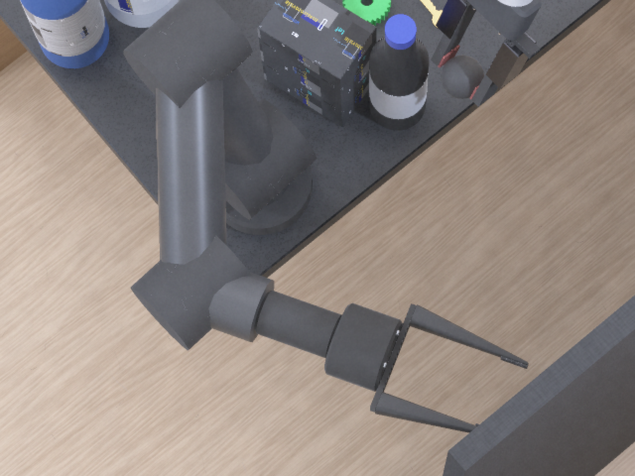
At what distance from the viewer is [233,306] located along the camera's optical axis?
2.035 metres

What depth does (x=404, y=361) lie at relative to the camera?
10.365 ft

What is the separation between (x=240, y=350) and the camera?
10.397ft

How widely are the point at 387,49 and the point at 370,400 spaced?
1125mm

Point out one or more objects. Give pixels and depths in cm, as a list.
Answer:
- box (317, 55): 214.3 cm
- bottle (398, 75): 213.6 cm

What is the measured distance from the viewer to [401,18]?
2.074 m

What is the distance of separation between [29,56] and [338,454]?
77.3 centimetres

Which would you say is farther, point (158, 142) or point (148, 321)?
point (148, 321)

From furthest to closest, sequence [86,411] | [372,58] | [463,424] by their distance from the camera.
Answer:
[86,411]
[372,58]
[463,424]

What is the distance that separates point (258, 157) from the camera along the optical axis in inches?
84.04

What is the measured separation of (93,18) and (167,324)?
1.200 feet

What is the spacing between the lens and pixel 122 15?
7.541ft

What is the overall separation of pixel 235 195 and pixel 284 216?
10.3 cm

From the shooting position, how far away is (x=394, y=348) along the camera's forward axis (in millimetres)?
2039

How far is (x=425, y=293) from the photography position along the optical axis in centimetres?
318.4

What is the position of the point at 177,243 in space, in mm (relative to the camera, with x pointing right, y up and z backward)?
(-133, -5, -2040)

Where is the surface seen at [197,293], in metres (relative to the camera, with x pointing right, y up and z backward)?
(-0.112, -0.052, -2.033)

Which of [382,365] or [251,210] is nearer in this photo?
[382,365]
